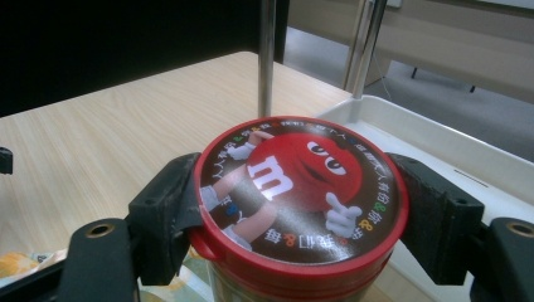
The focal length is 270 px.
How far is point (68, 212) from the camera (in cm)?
29.1
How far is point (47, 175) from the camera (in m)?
0.331
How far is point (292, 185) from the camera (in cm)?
7.8
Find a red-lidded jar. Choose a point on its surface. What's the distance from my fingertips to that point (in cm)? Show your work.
Where the fingertips would meet: at (288, 166), depth ~ 11.2 cm
Red-lidded jar: at (302, 195), depth ~ 7.6 cm
Ahead = object depth - fingertip depth = 7.6 - 11.2 = -3.6 cm
Right of the fingertips ~ 0.1 cm
Down from the fingertips ~ 0.6 cm
Total distance = sqrt(ahead**2 + right**2 + down**2) = sqrt((-3.6)**2 + 0.1**2 + 0.6**2) = 3.7 cm
